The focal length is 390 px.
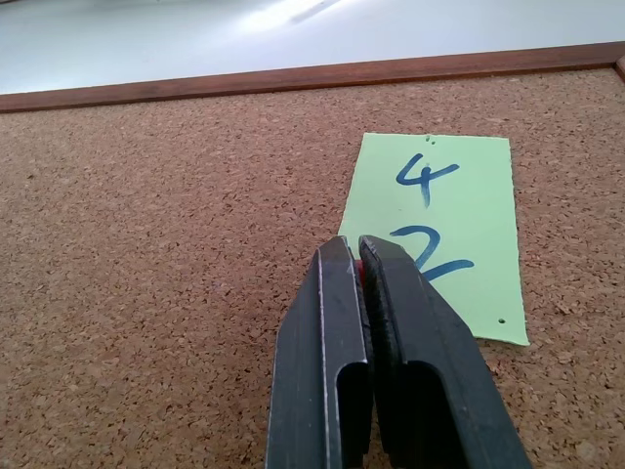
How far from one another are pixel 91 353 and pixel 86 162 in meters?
0.10

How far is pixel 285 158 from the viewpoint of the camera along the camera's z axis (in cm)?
15.0

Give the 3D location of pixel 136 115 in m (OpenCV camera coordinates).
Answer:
(-0.085, -0.058, 0.190)

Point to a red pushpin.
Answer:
(361,275)

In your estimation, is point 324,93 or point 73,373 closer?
point 73,373

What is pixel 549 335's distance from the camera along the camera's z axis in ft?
0.30

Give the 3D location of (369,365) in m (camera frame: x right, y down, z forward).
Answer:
(0.009, 0.020, 0.058)

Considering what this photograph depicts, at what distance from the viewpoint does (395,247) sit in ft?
0.31

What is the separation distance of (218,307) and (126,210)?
6.1 centimetres

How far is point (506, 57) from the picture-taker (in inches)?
6.80

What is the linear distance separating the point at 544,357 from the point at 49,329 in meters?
0.14

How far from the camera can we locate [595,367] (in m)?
0.09

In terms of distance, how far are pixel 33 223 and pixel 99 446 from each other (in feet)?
0.31

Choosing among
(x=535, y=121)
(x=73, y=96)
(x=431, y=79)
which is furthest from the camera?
(x=73, y=96)

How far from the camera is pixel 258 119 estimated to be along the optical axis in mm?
171

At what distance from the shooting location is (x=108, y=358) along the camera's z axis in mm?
105

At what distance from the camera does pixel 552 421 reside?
0.264ft

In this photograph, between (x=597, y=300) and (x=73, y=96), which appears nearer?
(x=597, y=300)
